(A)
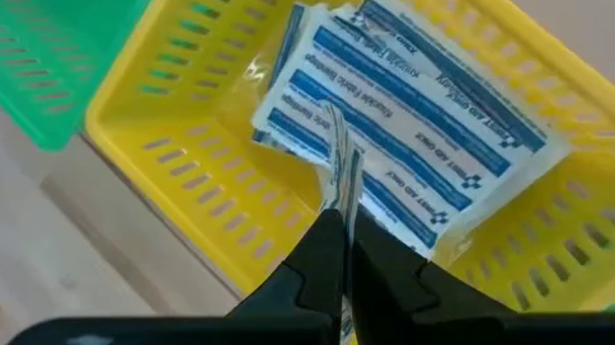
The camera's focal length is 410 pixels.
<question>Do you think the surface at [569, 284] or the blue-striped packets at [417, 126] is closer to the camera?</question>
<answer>the surface at [569, 284]</answer>
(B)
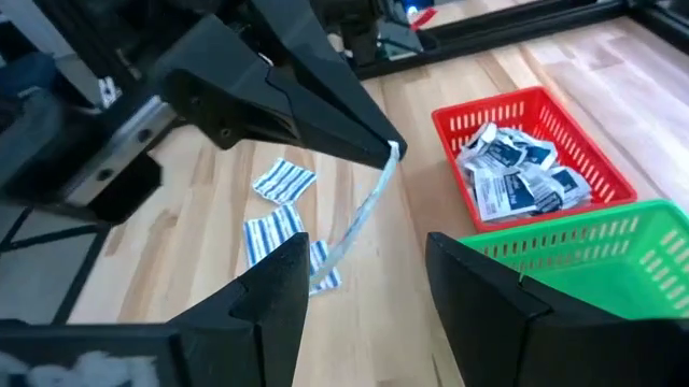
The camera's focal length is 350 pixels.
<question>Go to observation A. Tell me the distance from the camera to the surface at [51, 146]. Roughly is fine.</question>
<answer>around 150 millimeters</answer>
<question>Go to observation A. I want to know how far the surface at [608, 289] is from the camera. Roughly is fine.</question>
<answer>around 103 millimeters</answer>
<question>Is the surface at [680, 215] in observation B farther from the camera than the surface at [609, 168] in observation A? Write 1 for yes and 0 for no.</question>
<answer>1</answer>
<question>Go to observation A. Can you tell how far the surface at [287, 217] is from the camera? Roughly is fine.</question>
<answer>around 171 millimeters</answer>
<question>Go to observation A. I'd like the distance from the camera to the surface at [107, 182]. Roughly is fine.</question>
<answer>around 218 millimeters</answer>
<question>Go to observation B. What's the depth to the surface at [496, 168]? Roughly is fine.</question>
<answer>around 296 millimeters</answer>
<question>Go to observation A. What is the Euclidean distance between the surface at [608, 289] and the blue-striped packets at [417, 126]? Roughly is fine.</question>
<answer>around 71 millimeters</answer>
